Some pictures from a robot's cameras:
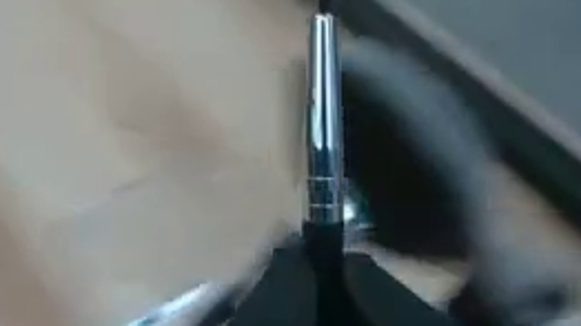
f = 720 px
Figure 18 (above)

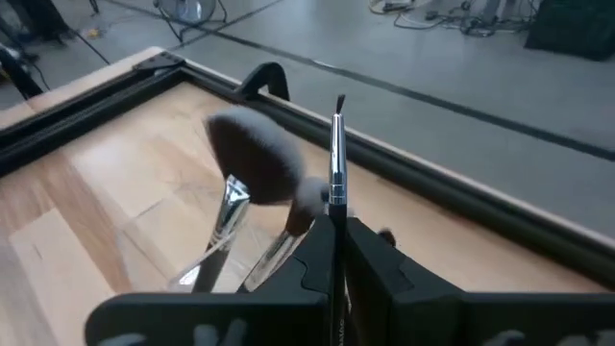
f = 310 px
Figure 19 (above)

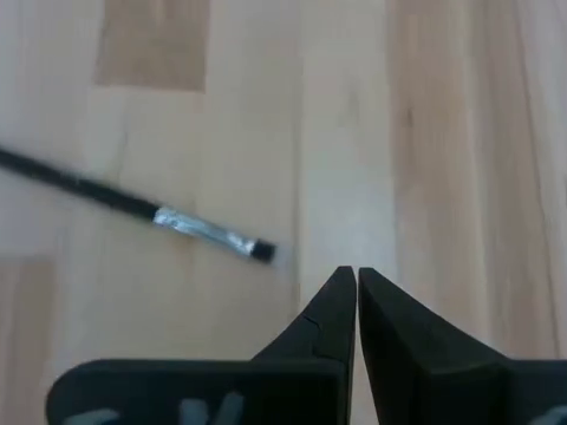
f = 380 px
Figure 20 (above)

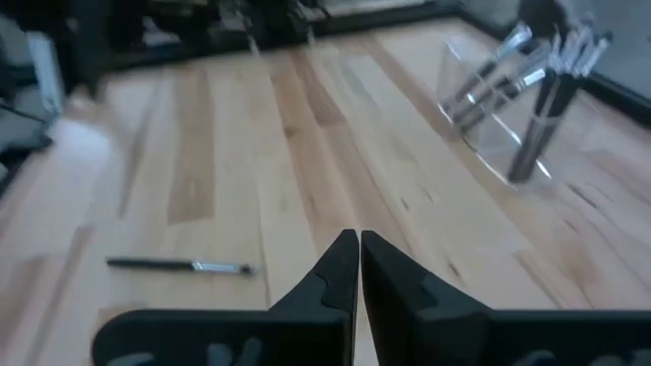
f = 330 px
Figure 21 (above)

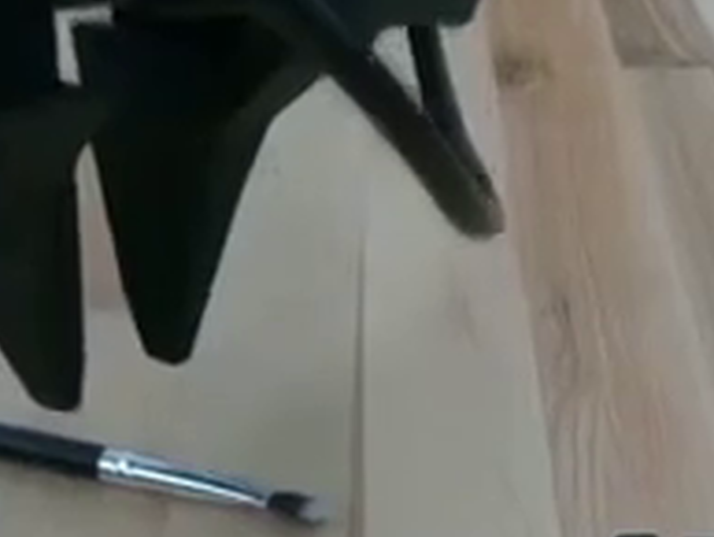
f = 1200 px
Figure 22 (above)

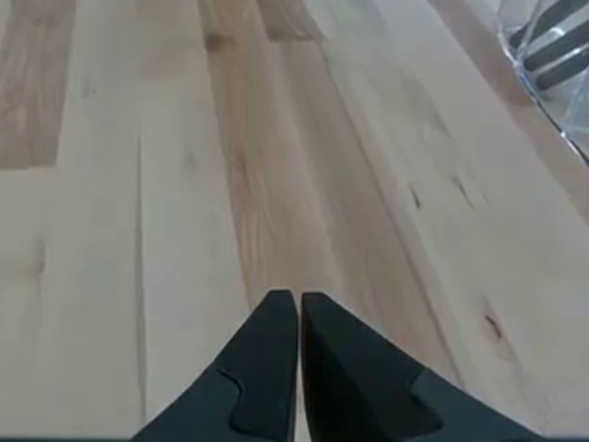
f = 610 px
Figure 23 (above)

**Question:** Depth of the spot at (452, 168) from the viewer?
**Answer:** 33.1 cm

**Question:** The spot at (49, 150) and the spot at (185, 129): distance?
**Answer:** 7.4 cm

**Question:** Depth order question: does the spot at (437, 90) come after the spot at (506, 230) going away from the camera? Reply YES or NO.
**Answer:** YES

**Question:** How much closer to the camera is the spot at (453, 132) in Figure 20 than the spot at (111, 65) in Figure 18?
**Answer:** 17.4 cm

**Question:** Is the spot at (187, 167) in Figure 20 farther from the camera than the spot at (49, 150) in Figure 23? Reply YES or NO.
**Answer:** NO

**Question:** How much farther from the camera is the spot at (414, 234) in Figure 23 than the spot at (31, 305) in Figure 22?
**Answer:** 4.9 cm

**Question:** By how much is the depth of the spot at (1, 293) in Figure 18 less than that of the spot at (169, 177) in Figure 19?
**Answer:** 5.2 cm

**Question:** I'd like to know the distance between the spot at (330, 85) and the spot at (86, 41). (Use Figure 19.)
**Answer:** 233.8 cm

